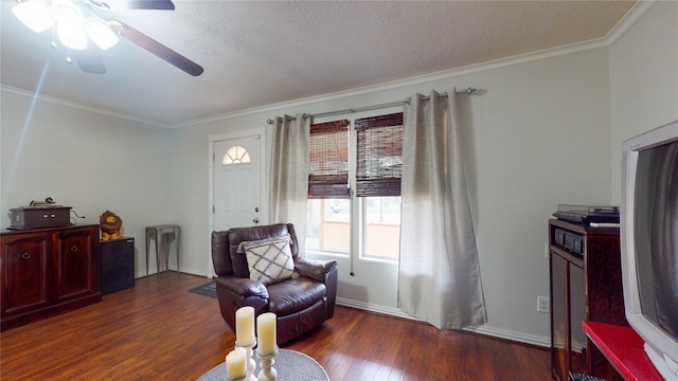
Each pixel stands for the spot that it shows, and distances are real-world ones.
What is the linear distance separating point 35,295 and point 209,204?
1865mm

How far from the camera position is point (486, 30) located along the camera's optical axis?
1817 millimetres

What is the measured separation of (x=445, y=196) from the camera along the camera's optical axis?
2334 millimetres

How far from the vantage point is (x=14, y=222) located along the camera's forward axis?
265 cm

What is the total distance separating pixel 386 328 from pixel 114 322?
258 cm

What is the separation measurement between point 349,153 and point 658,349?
2.43m

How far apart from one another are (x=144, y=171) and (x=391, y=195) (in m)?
3.67

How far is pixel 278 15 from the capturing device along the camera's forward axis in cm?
165

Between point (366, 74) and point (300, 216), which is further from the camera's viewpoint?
point (300, 216)

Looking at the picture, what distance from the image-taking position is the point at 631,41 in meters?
1.68

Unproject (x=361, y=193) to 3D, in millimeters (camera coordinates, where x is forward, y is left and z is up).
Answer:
(2791, -245, -29)

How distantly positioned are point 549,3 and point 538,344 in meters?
2.45

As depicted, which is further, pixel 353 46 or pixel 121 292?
pixel 121 292

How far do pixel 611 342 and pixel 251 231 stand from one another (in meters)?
2.42

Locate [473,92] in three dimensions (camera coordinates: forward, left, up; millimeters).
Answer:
(2320, -1200, 878)

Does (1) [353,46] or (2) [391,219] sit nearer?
(1) [353,46]

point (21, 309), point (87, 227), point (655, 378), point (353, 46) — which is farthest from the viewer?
point (87, 227)

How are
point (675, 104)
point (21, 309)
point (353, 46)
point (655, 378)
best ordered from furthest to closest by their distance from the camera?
point (21, 309) → point (353, 46) → point (675, 104) → point (655, 378)

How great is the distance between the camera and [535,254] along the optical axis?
2.12 metres

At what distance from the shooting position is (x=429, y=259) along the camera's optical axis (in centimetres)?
239

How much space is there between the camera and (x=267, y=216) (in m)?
3.39

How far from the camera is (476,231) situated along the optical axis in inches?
91.0

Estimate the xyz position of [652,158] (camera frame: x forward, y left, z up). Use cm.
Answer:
(81, -98, 10)
